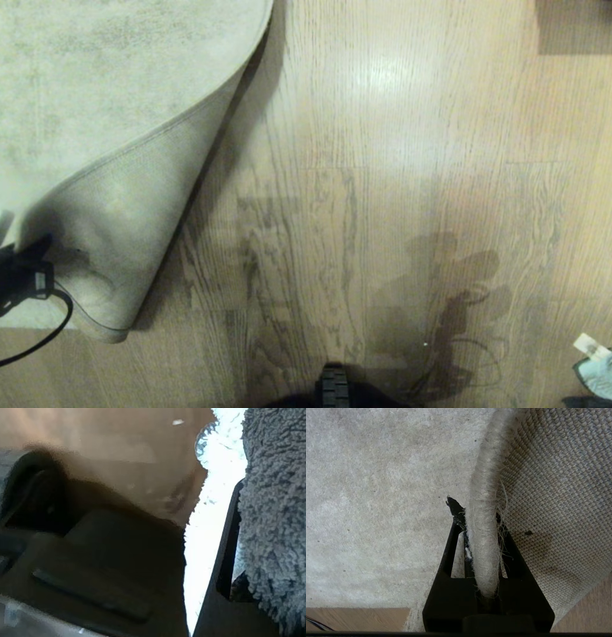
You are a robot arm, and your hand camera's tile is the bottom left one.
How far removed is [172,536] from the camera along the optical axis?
511 millimetres

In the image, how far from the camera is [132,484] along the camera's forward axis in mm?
519

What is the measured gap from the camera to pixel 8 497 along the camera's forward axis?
0.467m

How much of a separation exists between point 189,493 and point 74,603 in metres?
0.212

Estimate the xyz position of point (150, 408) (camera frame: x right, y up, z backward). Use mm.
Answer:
(-1, 130, -434)

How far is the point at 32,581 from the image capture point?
364 mm

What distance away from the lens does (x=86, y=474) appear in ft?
1.744

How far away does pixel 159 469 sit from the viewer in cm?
49.0

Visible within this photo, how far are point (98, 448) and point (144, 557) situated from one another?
15.2cm

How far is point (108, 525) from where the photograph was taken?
0.498 meters

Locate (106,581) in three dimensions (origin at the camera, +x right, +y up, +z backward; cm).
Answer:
(-4.1, -5.6, -38.1)

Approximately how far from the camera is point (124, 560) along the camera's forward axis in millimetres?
444

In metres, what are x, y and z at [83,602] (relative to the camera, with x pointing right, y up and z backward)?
(-0.059, -0.072, -0.364)

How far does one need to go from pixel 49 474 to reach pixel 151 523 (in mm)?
148

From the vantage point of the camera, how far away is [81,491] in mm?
556
